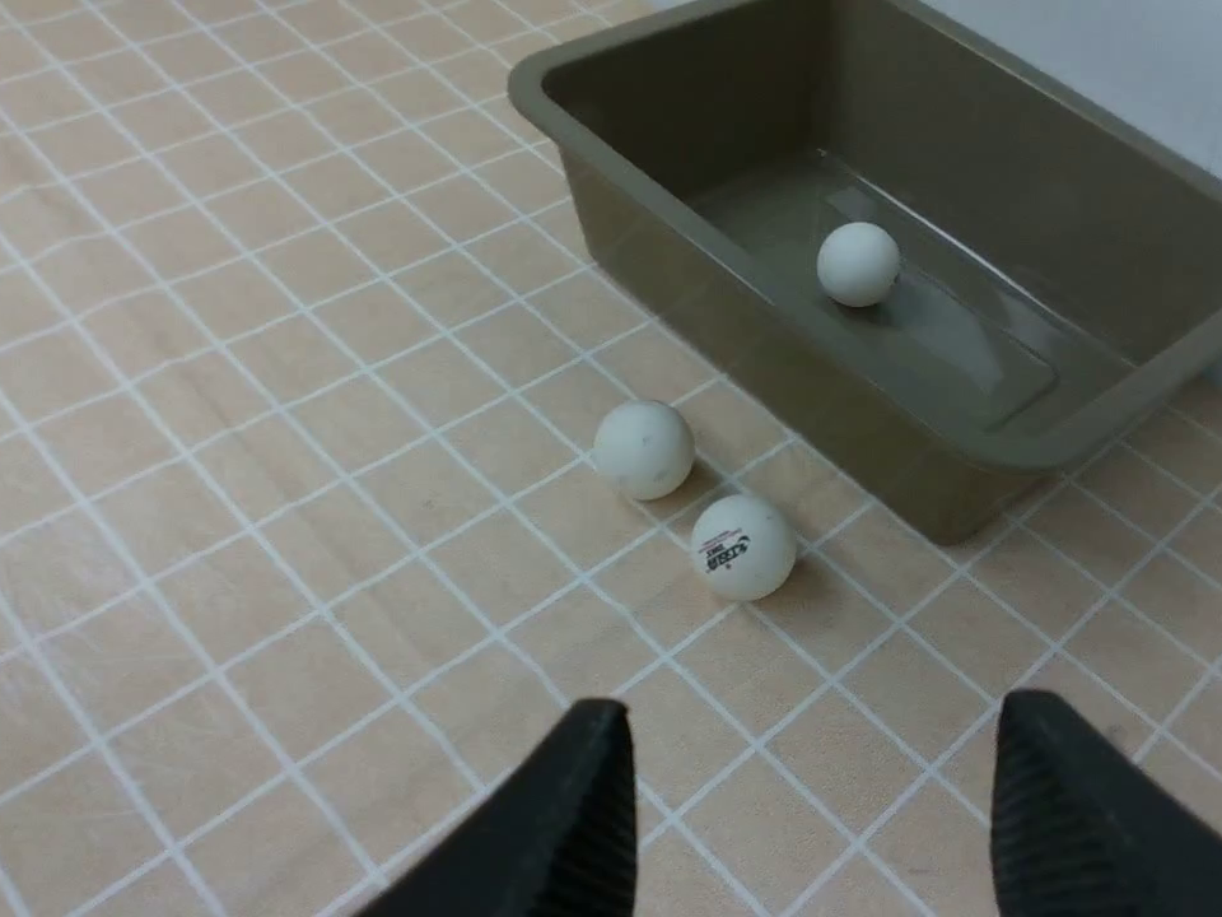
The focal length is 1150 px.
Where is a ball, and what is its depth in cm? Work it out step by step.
Position in the image: (740, 533)
Opposite edges: (713, 503), (773, 592)
Span in pixels = sqrt((773 - 713)^2 + (592 - 503)^2) = 107 px
Real span: about 4.0 cm
Distance from the camera = focal length * real span / span in pixels = 1150 * 4.0 / 107 = 43.0 cm
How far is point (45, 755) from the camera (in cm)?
37.3
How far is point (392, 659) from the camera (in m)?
0.412
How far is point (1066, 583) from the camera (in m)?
0.478
